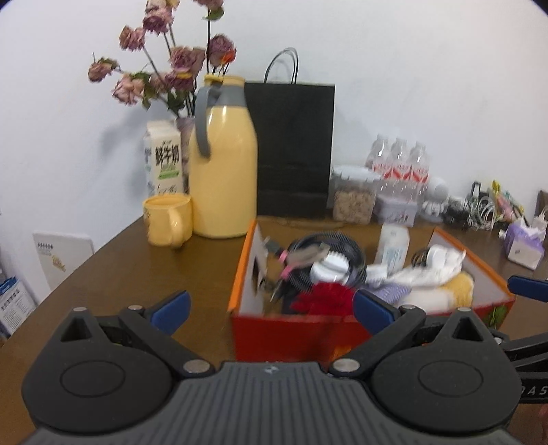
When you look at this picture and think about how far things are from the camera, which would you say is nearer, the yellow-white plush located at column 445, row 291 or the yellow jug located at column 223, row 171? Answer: the yellow-white plush
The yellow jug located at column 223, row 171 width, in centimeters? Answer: 13.1 centimeters
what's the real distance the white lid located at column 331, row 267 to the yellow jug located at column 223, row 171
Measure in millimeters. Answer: 279 millimeters
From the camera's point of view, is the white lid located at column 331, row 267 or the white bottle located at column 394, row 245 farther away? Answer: the white bottle
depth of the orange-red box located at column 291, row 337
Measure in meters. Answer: 0.191 meters
